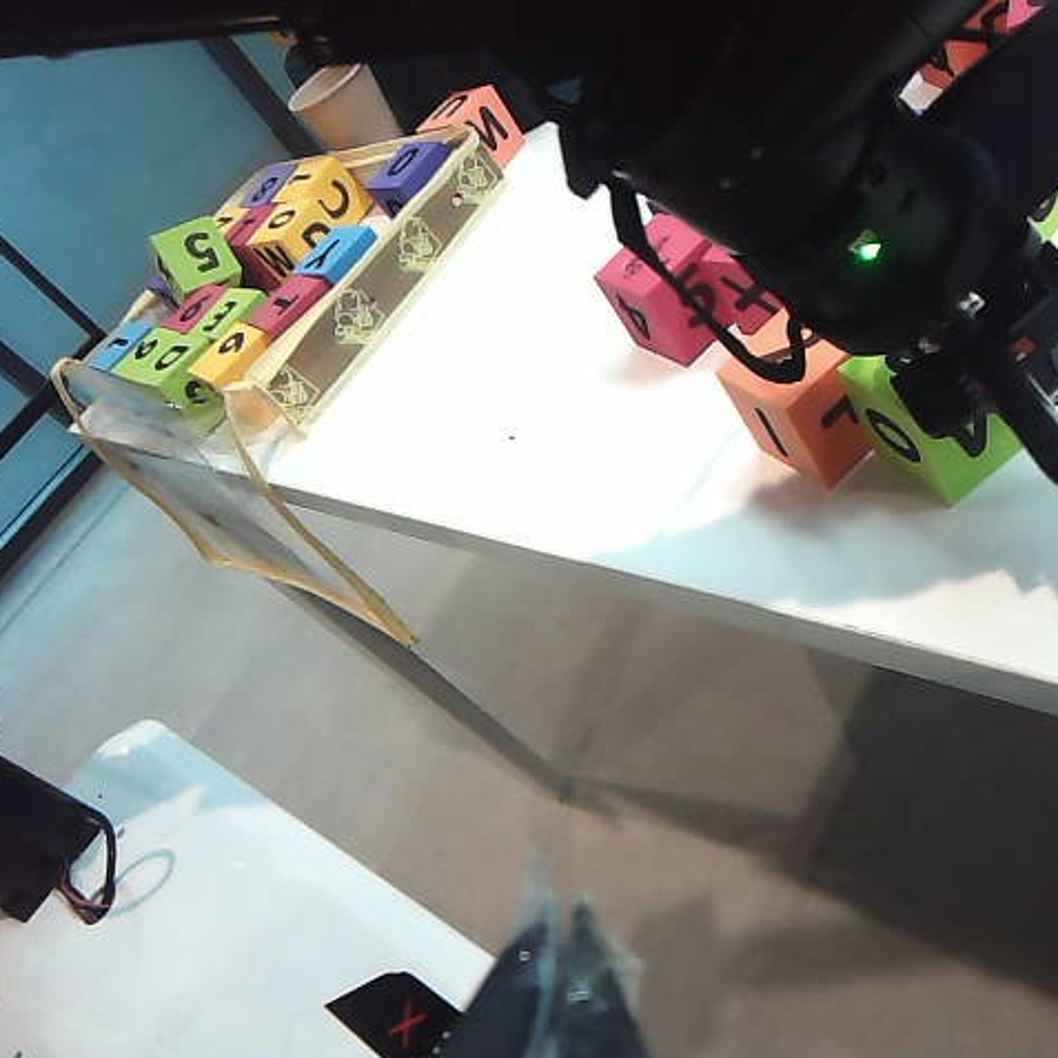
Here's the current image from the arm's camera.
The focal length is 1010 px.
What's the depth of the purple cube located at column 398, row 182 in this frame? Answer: Looks like 29.3 inches.
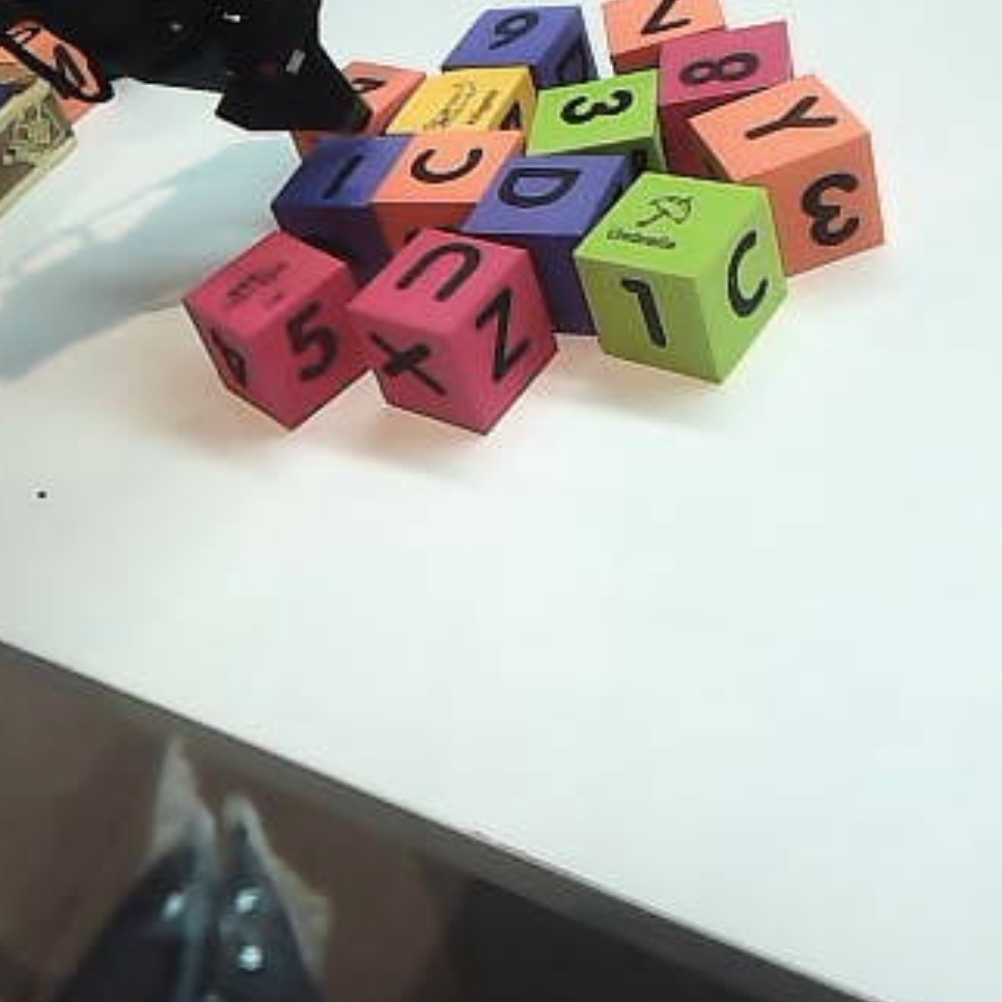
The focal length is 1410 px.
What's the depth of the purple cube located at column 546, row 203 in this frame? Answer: Looks like 21.1 inches.
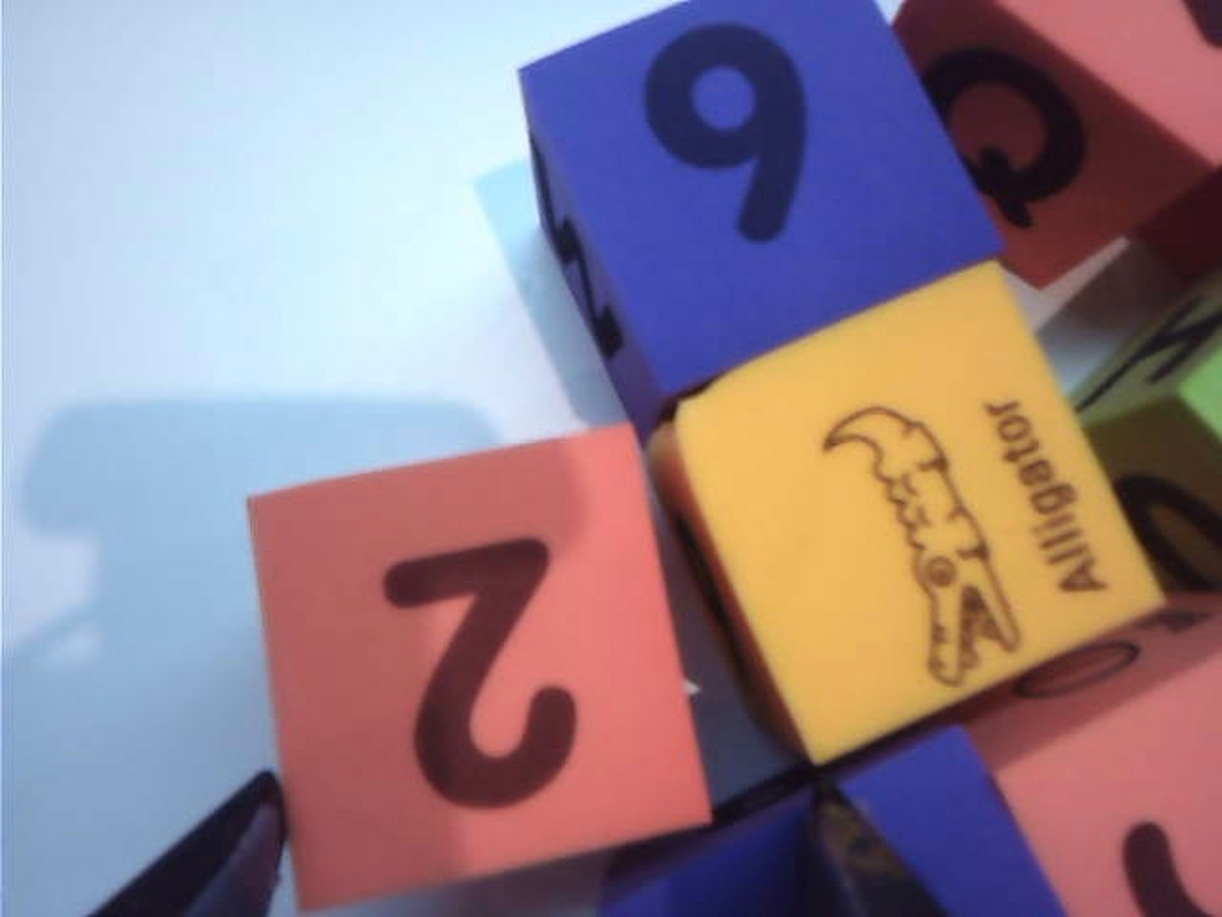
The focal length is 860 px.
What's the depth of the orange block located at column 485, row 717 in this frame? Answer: Looks like 4.2 inches.
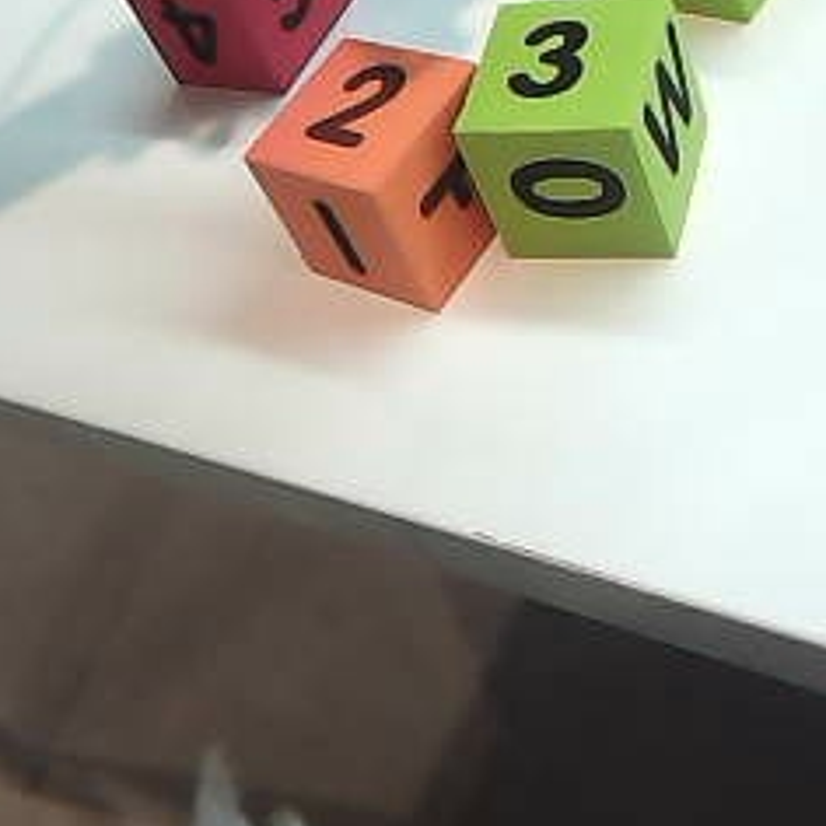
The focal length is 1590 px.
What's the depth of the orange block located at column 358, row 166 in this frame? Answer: Looks like 16.5 inches.
